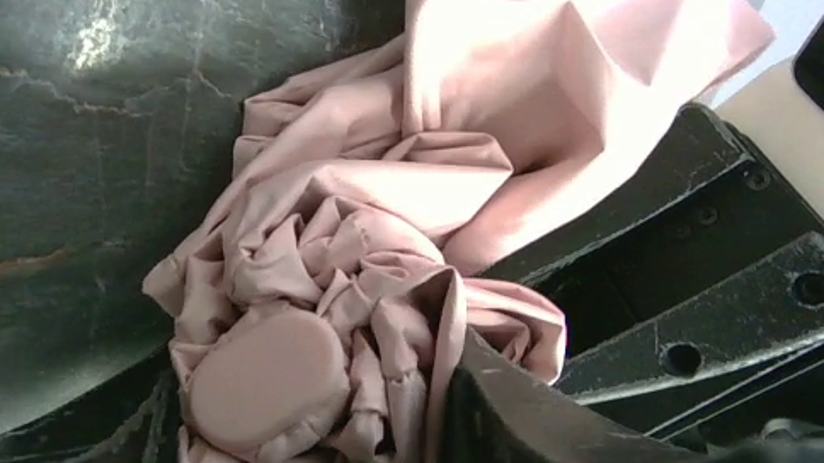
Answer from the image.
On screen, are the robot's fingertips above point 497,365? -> Yes.
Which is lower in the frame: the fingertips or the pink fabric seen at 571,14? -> The fingertips.
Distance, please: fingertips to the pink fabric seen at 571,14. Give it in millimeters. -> 82 mm.
